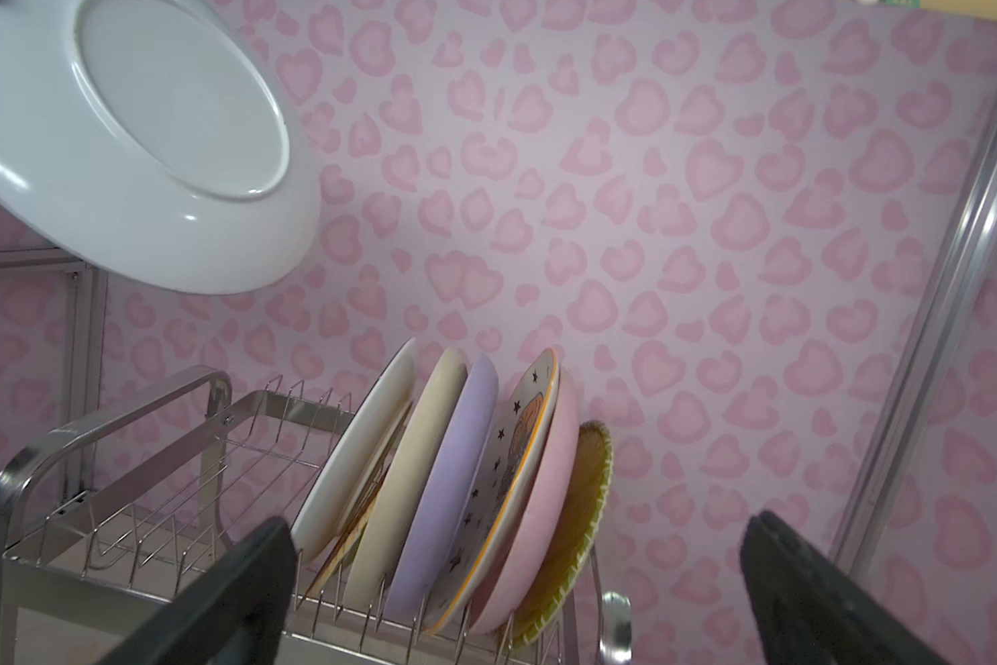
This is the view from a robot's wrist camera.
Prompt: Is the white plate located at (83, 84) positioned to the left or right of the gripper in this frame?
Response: My answer: left.

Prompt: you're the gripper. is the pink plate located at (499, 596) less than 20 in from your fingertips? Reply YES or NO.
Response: YES

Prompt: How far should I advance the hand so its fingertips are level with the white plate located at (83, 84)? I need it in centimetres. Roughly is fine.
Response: Something like 15 cm.

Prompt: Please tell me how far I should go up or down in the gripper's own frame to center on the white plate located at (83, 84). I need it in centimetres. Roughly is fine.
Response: Go 7 cm up.

